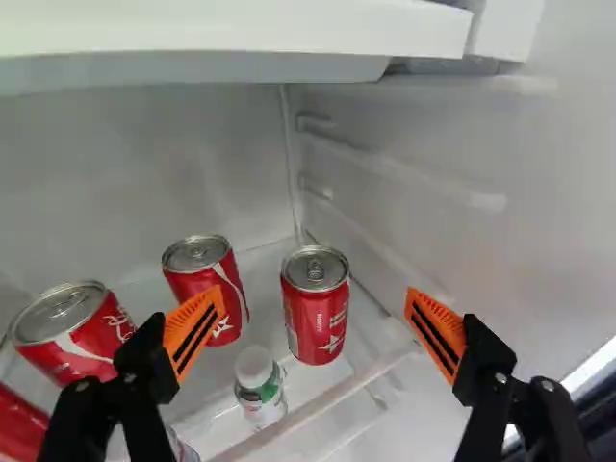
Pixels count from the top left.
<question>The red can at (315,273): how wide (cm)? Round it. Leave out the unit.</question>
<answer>5</answer>
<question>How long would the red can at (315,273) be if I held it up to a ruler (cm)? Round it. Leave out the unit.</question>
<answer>11</answer>
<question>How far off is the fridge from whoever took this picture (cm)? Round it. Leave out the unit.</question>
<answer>16</answer>
